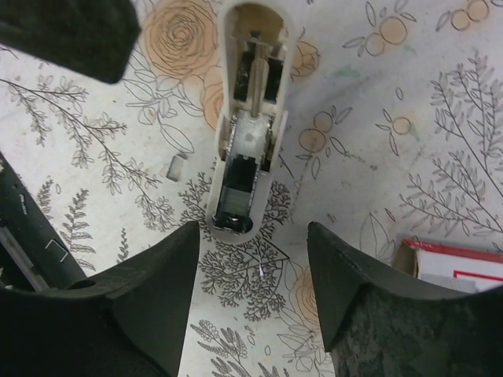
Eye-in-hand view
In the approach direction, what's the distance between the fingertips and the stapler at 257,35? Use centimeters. 1.8
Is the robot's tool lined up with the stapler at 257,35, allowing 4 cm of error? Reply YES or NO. NO.
